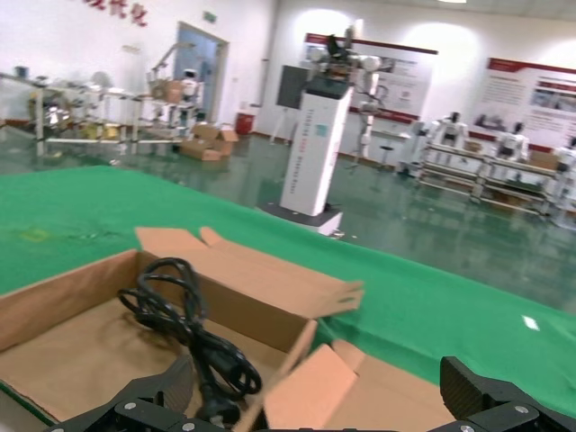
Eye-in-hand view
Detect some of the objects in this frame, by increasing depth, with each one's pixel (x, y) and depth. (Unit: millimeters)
black power cable: [225, 374], 301 mm
brown cardboard box: [338, 387], 331 mm
open cardboard box: [67, 346], 335 mm
white humanoid robot: [337, 71], 2522 mm
metal rack: [136, 130], 4410 mm
brown cardboard box: [174, 90], 4642 mm
brown cardboard box: [202, 149], 4825 mm
white humanoid robot: [193, 88], 5115 mm
brown cardboard box: [222, 139], 5127 mm
brown cardboard box: [540, 159], 5402 mm
wall poster: [542, 97], 5570 mm
white humanoid robot: [513, 147], 5584 mm
metal rack: [478, 184], 5622 mm
green exit sign: [208, 16], 5708 mm
white humanoid robot: [448, 130], 5785 mm
brown cardboard box: [474, 147], 5787 mm
wall poster: [405, 73], 6102 mm
red bin: [245, 122], 6780 mm

